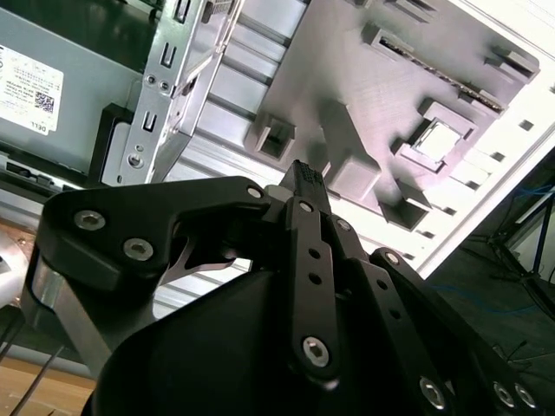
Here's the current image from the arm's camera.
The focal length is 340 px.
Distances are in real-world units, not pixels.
1. Now find how far the point at column 383, row 134 is from the point at column 463, row 209.
Around 14.9 cm
2. Distance of the point at column 463, row 209 from the lens?
Around 41.2 cm
3. The point at column 383, row 134: how much farther than the point at column 127, row 305?
Around 28.4 cm
4. How far off is the point at column 303, row 112 from whoever took this picture?
Around 34.9 cm
5. From this vantage point, how far off is the point at column 525, row 303?
Around 168.4 cm
6. Depth estimate for the point at column 130, row 22, please.
Around 29.7 cm
7. Is the point at column 141, row 192 less than 4 cm out from the lens? (yes/no)
No
